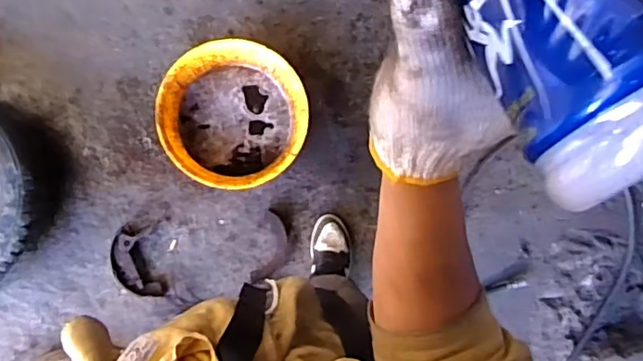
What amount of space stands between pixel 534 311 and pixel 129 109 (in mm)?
1190

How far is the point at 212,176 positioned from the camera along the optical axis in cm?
138.1

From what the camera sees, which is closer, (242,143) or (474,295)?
(474,295)

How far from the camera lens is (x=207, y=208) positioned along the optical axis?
4.790 ft

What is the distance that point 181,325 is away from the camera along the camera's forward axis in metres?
0.518

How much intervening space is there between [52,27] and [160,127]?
1.421 feet

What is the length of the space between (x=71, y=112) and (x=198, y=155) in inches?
13.40

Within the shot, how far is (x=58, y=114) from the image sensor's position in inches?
57.00

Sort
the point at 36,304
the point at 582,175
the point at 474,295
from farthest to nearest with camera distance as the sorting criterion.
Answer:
the point at 36,304 → the point at 474,295 → the point at 582,175

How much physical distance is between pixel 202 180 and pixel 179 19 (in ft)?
1.488

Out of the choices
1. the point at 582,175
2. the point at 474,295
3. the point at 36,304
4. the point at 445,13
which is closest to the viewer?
the point at 582,175

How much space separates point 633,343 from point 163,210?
1.268 meters

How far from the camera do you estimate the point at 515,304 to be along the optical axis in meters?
1.521

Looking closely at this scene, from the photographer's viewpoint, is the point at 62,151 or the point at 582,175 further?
the point at 62,151

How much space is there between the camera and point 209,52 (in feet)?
4.603

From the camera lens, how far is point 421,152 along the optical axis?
0.260 m

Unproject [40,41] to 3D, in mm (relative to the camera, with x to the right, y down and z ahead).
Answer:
(-725, -359, 1469)

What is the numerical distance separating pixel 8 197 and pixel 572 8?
4.427 ft

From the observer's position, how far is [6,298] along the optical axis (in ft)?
4.615

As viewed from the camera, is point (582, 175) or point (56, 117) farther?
point (56, 117)

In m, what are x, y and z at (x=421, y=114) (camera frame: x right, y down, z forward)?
(0.041, -0.027, 0.231)

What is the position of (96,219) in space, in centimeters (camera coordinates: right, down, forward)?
(-56.7, 9.8, 143.6)

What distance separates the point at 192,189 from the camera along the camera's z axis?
1459 mm
